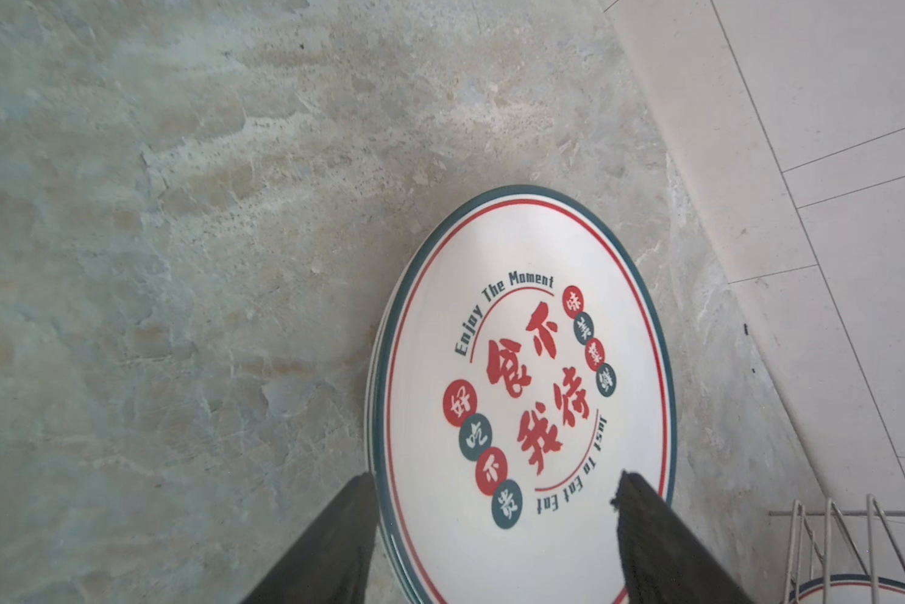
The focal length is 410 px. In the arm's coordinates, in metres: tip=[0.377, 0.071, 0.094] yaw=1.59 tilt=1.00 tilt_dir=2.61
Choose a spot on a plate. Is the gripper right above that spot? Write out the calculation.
Plate: pixel (522, 394)
Spot straight below the gripper: (347, 465)
Offset right in the image ≈ 0.081 m
Offset up in the image ≈ 0.025 m
Image right, in the arm's axes = (cos(yaw), sin(yaw)) = (cos(1.59), sin(1.59)) = (-0.019, 1.000)
Image up, in the arm's axes = (-sin(yaw), cos(yaw)) = (-1.000, -0.019)
Move = offset right × image right + offset up × image up = 0.081 × (-0.019, 1.000) + 0.025 × (-1.000, -0.019) = (-0.027, 0.081) m
New position = tip + move = (0.377, 0.071) + (-0.027, 0.081) = (0.350, 0.152) m
Length of the move = √((-0.027)² + 0.081²) = 0.085 m
Lined up (within 0.02 m)? 0.085 ≥ 0.02, so no
